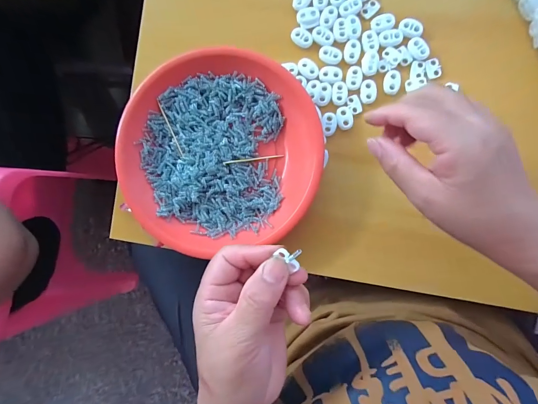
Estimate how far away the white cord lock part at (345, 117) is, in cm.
29.4
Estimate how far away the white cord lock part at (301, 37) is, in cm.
29.9
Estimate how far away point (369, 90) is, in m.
0.289
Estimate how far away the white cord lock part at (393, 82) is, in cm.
29.0
